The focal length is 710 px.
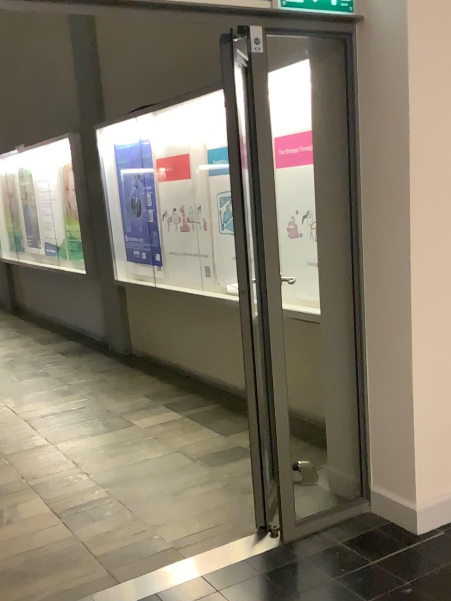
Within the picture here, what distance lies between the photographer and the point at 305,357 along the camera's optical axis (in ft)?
14.5

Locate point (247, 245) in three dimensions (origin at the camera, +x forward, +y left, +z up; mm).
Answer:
(2922, -92, 223)

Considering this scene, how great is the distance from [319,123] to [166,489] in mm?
1996

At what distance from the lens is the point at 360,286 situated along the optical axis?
3.23m

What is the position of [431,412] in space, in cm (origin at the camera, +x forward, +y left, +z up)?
(303, -89, -48)

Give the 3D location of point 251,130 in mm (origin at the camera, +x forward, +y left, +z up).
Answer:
(2900, -105, 680)

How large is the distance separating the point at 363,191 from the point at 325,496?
1.47 m

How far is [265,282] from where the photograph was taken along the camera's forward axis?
2.89 m

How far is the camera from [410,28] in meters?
2.78

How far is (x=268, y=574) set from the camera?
2.78 m

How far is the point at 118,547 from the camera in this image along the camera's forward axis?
3123 mm

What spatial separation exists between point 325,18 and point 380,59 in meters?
0.27

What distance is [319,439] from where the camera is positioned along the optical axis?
4185mm

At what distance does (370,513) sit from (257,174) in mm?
1636

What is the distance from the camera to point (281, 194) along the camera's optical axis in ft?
13.8

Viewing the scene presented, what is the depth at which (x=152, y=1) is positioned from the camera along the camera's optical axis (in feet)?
8.34
